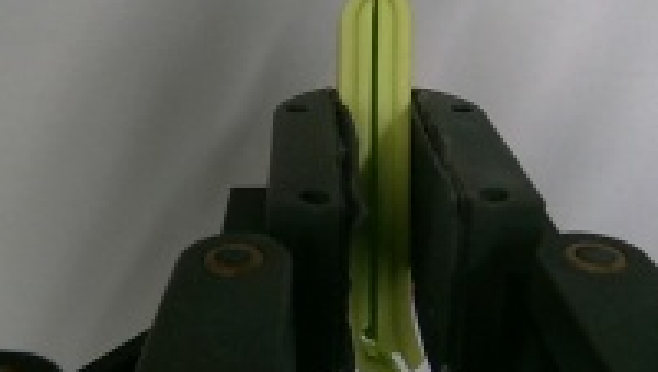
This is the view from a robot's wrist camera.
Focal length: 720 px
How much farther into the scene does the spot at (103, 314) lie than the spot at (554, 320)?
0.085 m
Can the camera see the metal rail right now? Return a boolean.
false
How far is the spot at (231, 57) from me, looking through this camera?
0.150 m
